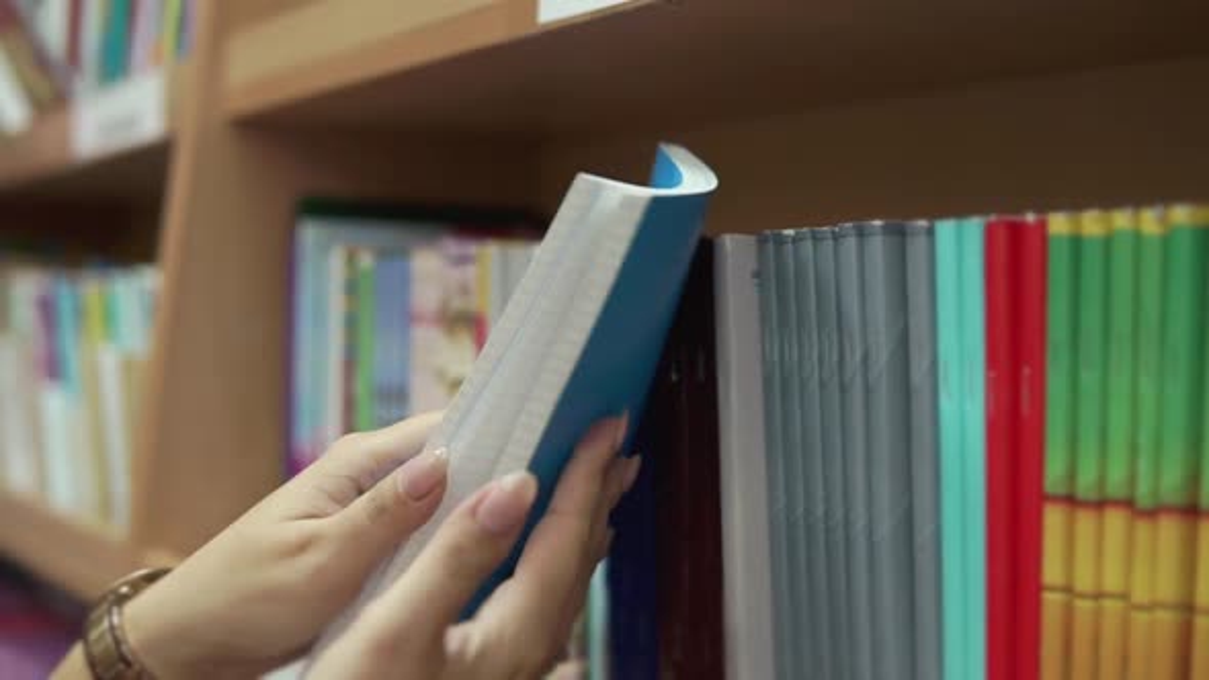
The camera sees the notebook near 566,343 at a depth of 50.6 centimetres.
